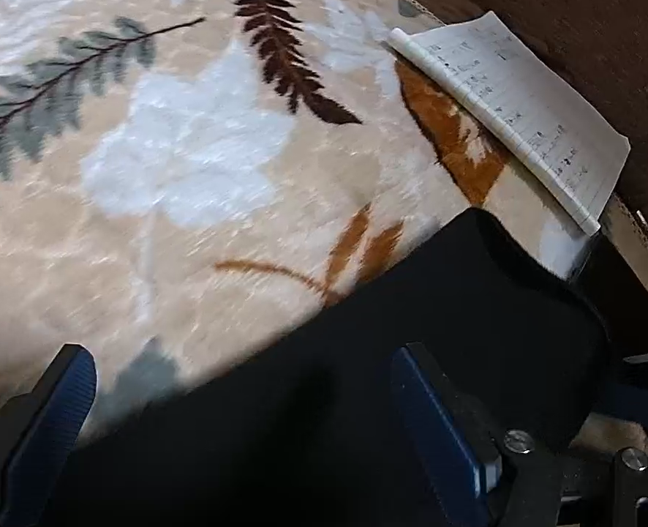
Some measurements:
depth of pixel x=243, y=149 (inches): 8.0
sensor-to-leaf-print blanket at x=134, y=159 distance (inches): 7.2
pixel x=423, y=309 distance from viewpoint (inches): 6.9
